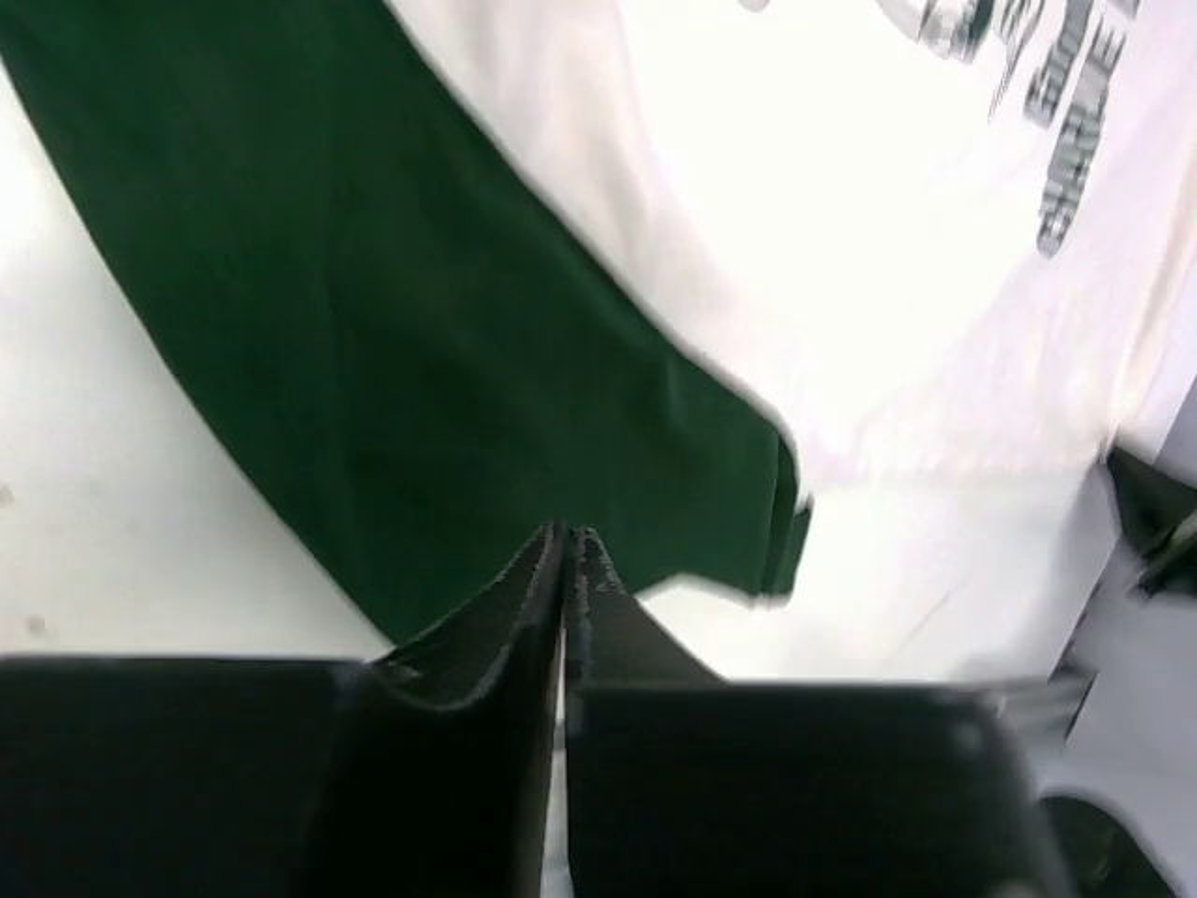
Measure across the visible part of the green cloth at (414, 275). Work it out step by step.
Physical size: about 11.6 cm
Edge pixels: (227, 449), (518, 180)
Apparent size = sqrt((518 - 227)^2 + (449 - 180)^2) = 396 px
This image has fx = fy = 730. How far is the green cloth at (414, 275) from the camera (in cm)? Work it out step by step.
Depth = focal length * physical size / apparent size = 730 * 11.6 / 396 = 21.4 cm
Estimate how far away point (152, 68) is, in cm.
16.7
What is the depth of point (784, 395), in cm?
31.6
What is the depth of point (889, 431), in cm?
36.6
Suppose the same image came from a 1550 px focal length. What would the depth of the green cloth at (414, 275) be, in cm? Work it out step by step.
Depth = focal length * physical size / apparent size = 1550 * 11.6 / 396 = 45.4 cm
